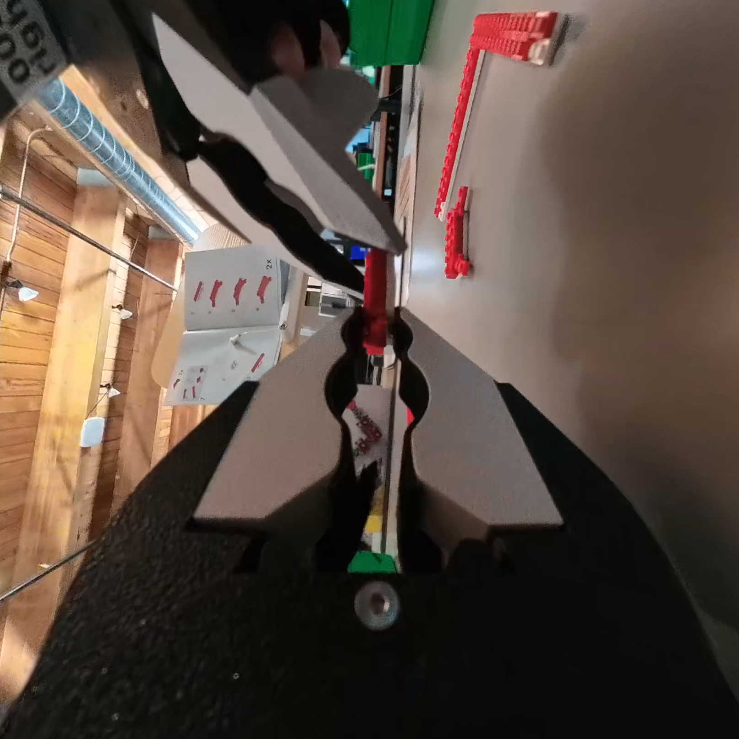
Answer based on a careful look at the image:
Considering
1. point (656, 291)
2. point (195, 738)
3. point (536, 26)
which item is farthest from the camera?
point (536, 26)

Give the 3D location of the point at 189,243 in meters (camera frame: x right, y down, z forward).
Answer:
(-2.052, -1.452, 4.174)

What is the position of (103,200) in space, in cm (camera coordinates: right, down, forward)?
(-244.9, -156.0, 334.3)

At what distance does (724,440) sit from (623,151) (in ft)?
0.26

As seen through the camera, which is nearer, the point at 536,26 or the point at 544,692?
the point at 544,692

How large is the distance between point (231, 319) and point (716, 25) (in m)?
0.57

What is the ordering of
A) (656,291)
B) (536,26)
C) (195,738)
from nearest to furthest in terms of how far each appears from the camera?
1. (195,738)
2. (656,291)
3. (536,26)

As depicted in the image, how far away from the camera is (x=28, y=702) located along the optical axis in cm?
4.7

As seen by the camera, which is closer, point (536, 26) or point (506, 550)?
point (506, 550)

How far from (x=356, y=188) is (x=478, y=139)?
15.9 cm

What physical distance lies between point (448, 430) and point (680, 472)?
0.05 m

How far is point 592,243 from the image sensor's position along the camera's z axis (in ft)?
0.36

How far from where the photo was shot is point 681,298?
3.16 inches

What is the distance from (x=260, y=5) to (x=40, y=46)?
9.6 centimetres

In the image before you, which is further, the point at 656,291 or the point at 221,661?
the point at 656,291

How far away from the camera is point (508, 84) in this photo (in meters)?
0.18

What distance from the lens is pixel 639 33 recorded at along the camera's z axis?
3.73 inches

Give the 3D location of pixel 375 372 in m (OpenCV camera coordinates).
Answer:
(0.036, 0.010, 2.062)

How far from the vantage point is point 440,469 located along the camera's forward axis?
0.242 ft

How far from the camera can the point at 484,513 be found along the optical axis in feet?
0.22

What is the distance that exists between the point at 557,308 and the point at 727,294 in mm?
59

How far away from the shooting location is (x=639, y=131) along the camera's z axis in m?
0.09

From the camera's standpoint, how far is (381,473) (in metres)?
0.56
